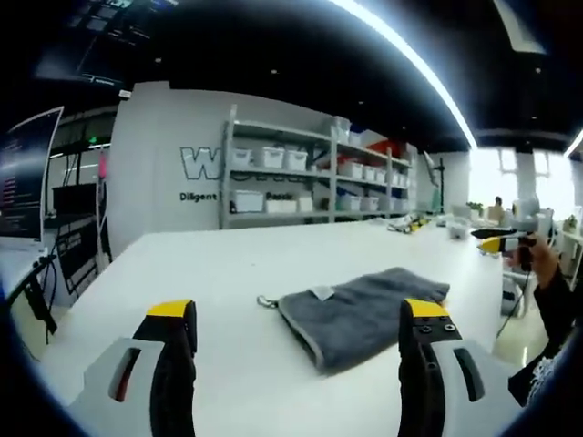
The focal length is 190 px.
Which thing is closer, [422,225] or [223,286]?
[223,286]

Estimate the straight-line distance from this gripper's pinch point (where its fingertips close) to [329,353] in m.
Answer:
0.142

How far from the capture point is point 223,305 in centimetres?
33.2

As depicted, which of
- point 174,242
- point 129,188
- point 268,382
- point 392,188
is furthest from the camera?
point 392,188

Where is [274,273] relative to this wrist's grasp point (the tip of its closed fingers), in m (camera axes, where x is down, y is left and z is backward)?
(0.101, 0.053, -0.386)

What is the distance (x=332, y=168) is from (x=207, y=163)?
5.941 feet

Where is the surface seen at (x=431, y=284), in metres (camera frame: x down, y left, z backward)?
(0.150, -0.306, -0.337)

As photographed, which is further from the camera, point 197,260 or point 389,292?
point 197,260

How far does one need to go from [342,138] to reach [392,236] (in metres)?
2.321

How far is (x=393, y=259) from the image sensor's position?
2.005 ft

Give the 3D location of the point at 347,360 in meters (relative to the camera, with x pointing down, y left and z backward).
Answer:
(0.180, -0.066, -0.190)

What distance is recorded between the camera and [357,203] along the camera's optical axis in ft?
10.982

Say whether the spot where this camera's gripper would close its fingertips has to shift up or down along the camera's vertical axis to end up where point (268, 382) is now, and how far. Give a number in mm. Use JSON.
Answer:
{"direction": "down", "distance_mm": 143}

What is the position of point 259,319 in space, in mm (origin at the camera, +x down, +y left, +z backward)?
(177, 63, -301)

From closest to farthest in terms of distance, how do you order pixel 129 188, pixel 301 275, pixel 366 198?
pixel 301 275 → pixel 129 188 → pixel 366 198

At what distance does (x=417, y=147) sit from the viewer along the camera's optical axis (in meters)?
4.874

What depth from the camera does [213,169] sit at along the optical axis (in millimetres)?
2536

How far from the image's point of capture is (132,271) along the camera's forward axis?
0.389 m

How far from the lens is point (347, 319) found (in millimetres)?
262

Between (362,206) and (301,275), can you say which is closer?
(301,275)

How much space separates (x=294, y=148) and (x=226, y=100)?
4.639ft

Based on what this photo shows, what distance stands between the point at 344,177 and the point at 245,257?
2.641 m

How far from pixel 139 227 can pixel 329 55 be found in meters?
3.653

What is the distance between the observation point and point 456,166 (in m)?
4.152

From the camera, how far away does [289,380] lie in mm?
170

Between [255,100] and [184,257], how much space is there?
9.911 feet

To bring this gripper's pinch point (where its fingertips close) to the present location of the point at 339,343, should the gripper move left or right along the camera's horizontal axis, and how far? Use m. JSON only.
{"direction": "right", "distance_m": 0.060}
